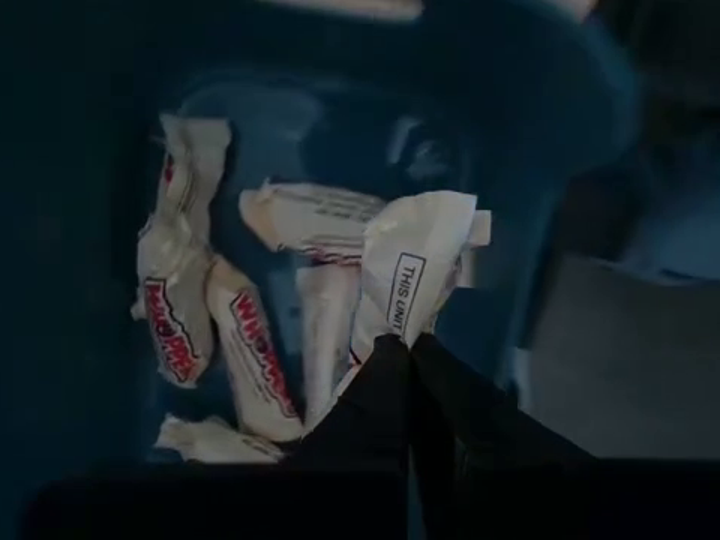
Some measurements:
Input: Let me know the depth of pixel 117,180.
Output: About 15.8 centimeters
Input: Compute the depth of pixel 515,413 in camera coordinates.
Output: About 7.0 centimeters
Input: Measure how much further back pixel 312,236 is relative to pixel 45,78.
Output: About 5.6 centimeters
Input: So how far away from us is pixel 162,191 in this picture?
Output: About 16.0 centimeters
Input: I'd like to know the distance between pixel 218,302 and pixel 162,191.
Output: About 4.2 centimeters
Input: Need the closer of pixel 701,303 and pixel 218,302 to the camera.
Output: Pixel 218,302
Input: Give me the direct distance from pixel 45,78 to pixel 117,180.
Output: About 4.5 centimeters
